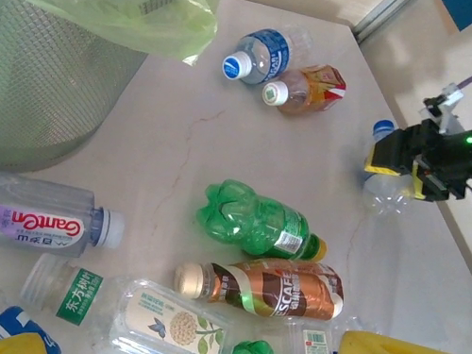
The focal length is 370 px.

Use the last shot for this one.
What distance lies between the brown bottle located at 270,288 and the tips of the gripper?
~25.8 cm
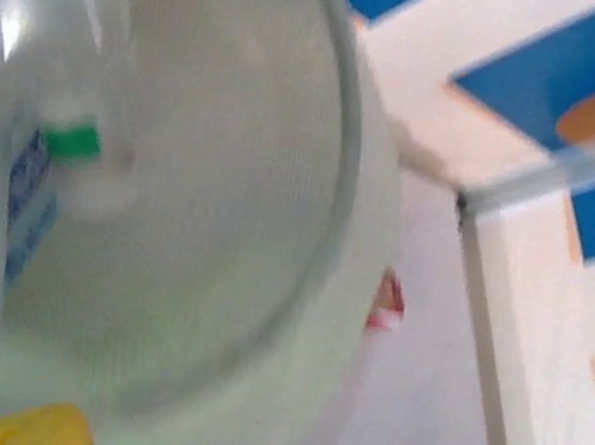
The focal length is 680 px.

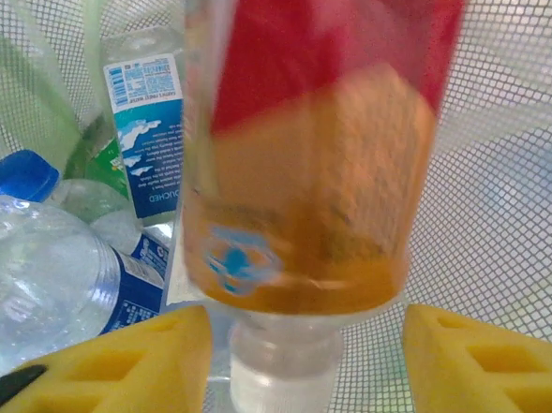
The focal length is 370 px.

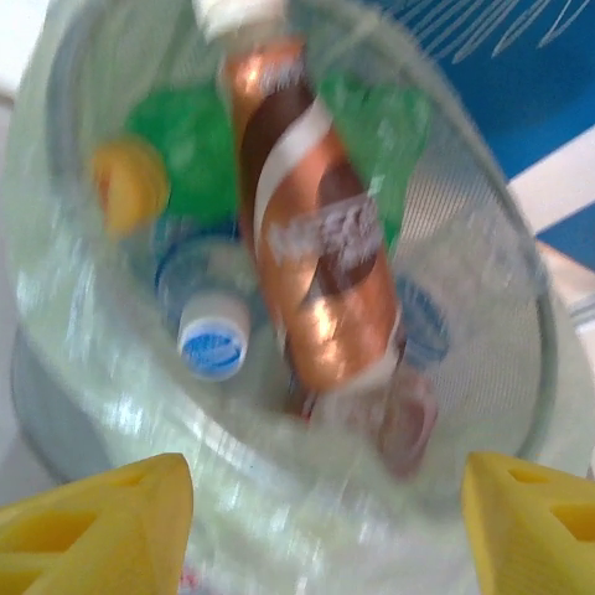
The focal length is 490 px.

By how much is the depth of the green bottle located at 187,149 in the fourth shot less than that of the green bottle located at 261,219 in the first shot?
16.3 cm
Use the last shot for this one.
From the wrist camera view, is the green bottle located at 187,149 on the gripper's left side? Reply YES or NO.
YES
